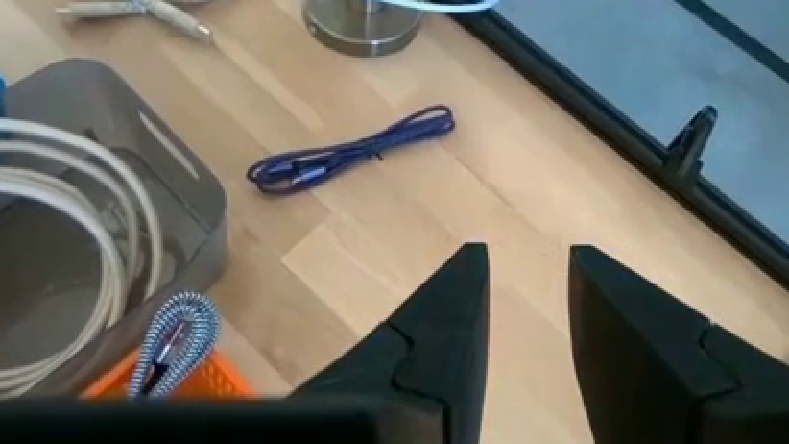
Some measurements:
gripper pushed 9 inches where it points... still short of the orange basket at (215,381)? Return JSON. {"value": false}
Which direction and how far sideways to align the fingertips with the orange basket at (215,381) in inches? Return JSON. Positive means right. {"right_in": -5.8}
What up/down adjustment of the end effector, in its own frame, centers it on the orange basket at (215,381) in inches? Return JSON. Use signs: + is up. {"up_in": -6.5}
